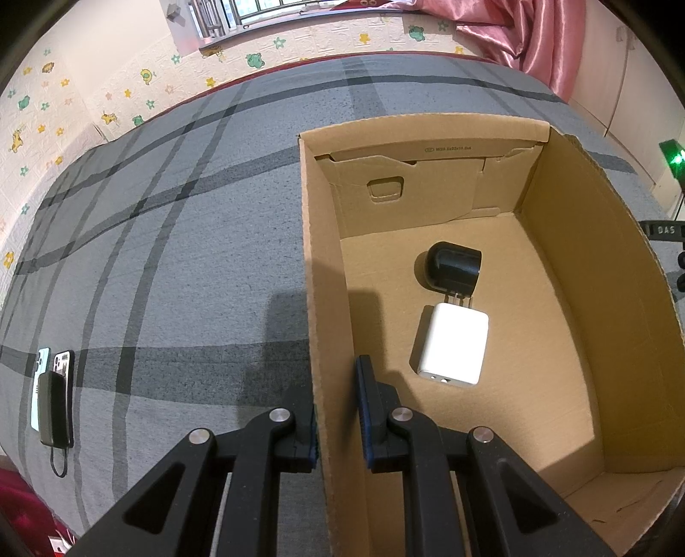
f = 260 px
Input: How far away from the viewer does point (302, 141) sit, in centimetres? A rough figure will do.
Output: about 15cm
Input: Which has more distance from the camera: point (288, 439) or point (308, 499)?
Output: point (308, 499)
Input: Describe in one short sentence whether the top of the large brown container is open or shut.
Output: The top of the brown container is open.
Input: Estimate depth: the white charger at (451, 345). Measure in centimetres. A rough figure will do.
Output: about 16cm
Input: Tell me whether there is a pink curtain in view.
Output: Yes, there is.
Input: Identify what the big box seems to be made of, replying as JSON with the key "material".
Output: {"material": "cardboard"}
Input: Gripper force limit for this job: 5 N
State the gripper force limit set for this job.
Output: 5 N
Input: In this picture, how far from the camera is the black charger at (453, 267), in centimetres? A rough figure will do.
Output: about 17cm
